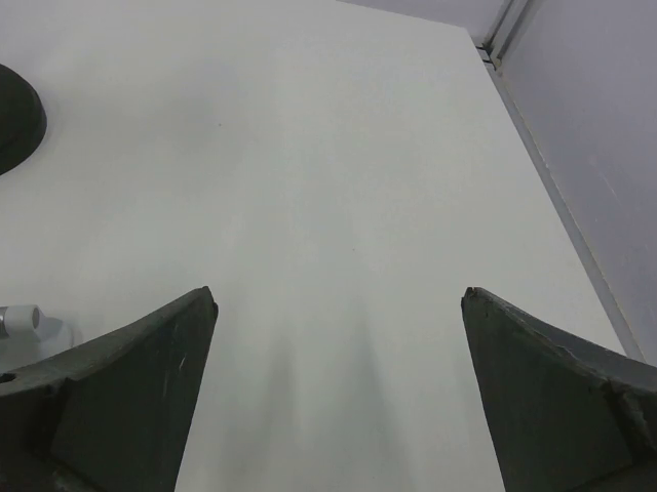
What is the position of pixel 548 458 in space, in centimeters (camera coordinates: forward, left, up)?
(8.8, -4.5, -4.3)

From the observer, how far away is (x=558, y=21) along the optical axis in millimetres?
458

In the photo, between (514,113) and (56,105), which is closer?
(56,105)

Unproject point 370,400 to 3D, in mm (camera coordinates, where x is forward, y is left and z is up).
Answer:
(228, -22, -80)

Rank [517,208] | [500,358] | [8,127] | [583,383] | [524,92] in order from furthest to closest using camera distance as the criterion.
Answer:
1. [524,92]
2. [517,208]
3. [8,127]
4. [500,358]
5. [583,383]

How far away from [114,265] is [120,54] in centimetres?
20.1

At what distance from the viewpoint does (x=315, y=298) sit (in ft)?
0.845

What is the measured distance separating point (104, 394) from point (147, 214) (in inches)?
7.95

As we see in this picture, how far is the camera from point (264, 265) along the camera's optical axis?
26.3 cm

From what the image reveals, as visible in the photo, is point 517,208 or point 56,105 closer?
point 56,105

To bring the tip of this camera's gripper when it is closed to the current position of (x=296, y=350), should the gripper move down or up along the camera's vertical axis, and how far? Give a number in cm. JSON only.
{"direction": "down", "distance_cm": 3.8}

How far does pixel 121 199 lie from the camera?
0.270 m

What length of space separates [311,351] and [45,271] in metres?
0.144

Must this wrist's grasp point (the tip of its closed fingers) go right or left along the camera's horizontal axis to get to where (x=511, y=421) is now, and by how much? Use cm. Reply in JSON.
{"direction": "right", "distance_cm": 4.2}

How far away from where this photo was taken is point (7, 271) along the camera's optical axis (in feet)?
0.749

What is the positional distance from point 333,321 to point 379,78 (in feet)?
0.872

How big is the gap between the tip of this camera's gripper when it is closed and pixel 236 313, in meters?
0.108

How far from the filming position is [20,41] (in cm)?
33.6

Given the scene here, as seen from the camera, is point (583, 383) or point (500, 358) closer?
point (583, 383)

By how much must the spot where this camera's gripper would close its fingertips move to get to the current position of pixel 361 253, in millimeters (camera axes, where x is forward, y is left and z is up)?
(136, -19, 12)

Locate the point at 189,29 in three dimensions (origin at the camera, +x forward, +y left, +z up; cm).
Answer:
(39.6, 12.3, 19.3)

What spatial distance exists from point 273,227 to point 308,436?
12.8cm

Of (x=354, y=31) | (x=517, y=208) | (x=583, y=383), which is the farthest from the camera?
(x=354, y=31)

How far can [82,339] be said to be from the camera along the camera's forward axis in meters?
0.215

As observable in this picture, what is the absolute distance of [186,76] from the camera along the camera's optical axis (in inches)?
13.95

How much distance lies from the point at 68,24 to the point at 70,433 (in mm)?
394

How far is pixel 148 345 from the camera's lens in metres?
0.100
